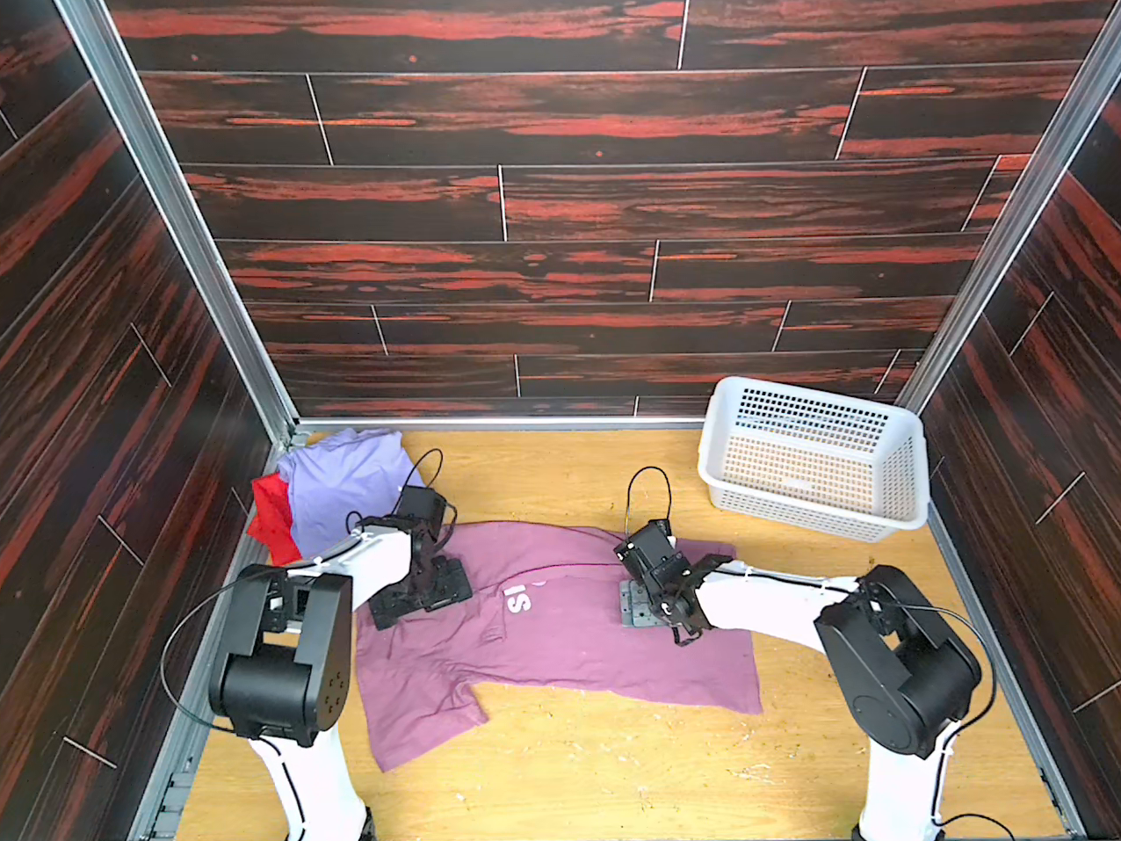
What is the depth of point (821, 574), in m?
1.02
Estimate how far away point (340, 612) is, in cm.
52.3
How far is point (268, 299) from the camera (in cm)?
104.6
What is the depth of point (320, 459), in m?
1.08
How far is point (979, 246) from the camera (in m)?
0.98
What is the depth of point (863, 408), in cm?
112.2
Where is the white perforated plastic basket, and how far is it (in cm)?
(829, 463), 115.9 cm
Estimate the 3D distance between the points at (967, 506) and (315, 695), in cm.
103.6
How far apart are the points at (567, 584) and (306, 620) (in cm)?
53.6
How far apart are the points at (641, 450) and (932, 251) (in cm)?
55.4
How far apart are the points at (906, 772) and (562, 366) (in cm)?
82.7
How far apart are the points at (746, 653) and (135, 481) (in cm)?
86.8
